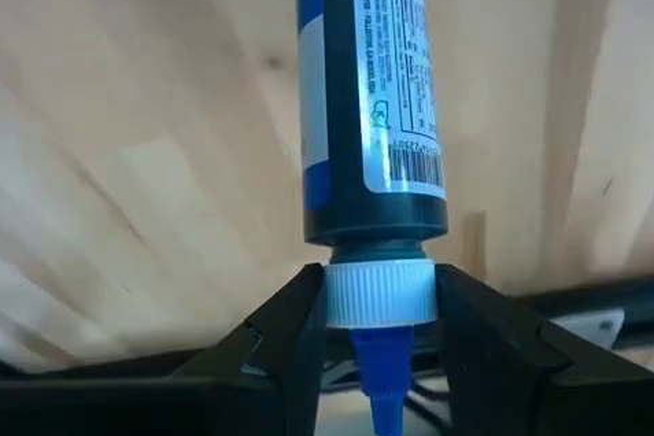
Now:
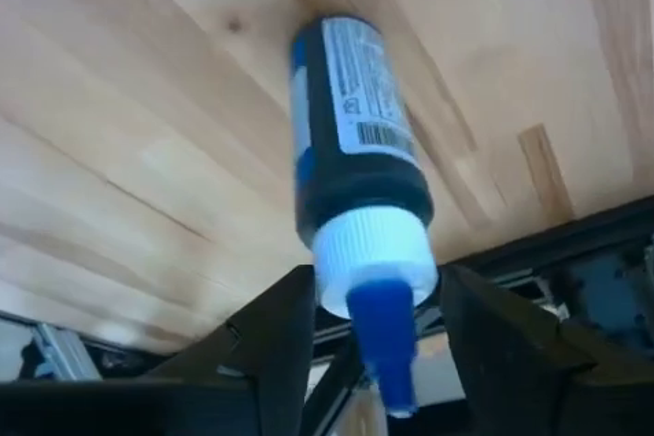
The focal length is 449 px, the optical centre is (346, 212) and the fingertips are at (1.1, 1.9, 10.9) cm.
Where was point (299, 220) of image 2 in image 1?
[309, 230]
